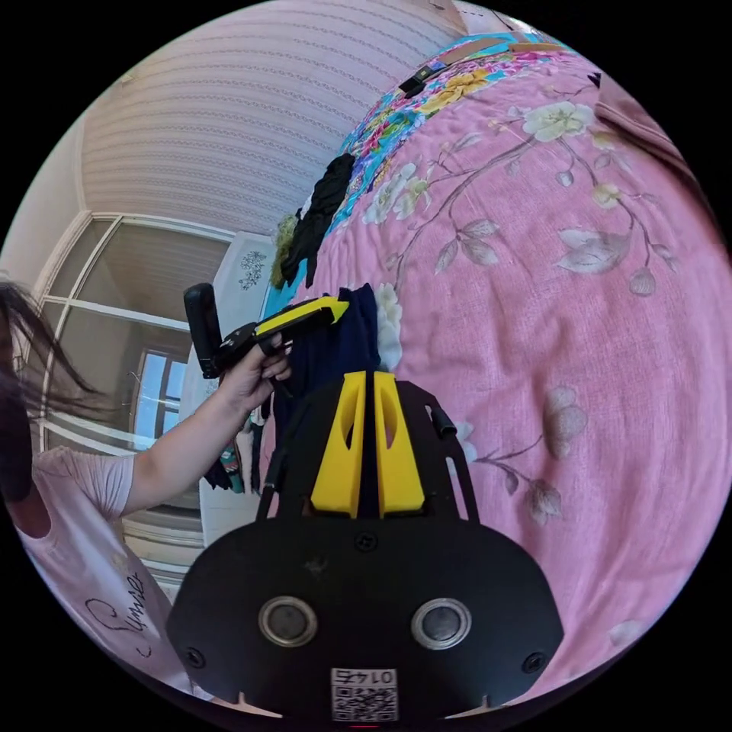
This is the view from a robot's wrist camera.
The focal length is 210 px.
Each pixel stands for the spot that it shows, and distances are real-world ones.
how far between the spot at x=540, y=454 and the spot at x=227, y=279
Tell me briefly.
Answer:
About 214.6 cm apart.
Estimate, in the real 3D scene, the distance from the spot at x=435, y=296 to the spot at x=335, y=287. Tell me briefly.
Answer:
roughly 28.1 cm
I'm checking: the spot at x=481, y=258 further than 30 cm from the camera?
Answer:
no
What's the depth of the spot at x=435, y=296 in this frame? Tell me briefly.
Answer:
20.4 cm or so.
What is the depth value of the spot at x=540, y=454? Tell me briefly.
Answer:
Looks like 10.3 cm.
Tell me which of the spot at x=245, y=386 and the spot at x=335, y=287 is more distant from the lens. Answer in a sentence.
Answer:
The farther one is the spot at x=335, y=287.
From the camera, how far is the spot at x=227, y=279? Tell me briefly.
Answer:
Approximately 153.7 cm.
